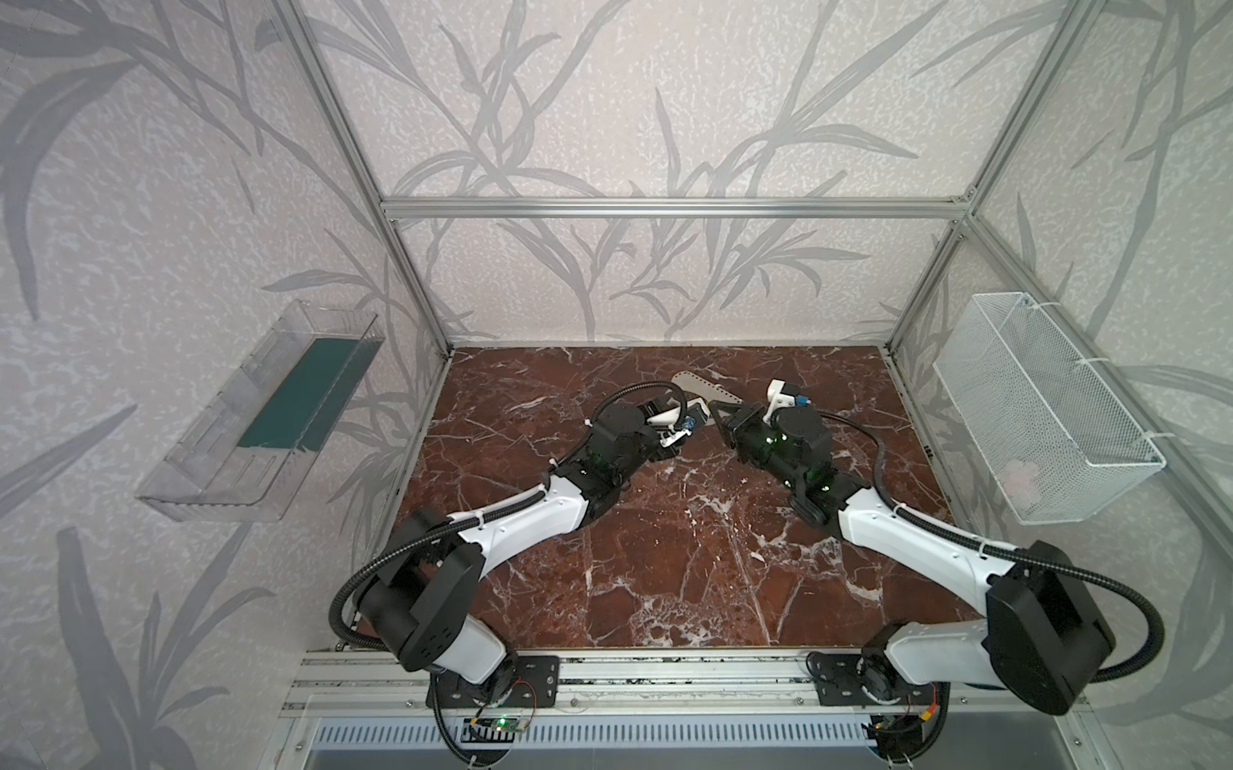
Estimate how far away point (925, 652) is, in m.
0.581
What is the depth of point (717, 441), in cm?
105.2
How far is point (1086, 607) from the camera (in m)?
0.443
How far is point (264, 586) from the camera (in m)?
0.705
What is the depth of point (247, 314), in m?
0.673
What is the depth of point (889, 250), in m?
1.078
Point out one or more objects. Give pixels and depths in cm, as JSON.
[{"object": "aluminium base rail", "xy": [619, 700], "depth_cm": 74.5}, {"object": "white wire mesh basket", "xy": [1074, 455], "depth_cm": 61.6}]
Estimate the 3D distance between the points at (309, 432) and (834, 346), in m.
1.132
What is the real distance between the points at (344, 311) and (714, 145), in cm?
75.9
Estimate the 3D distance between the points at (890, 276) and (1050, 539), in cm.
62.4
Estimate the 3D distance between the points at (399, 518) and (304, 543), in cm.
17.1
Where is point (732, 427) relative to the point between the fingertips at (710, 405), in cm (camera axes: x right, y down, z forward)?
1.9, 2.9, -10.3
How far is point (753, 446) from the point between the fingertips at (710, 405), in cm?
12.6
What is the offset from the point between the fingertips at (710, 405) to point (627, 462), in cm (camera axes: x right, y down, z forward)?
-13.7, 8.0, -11.7
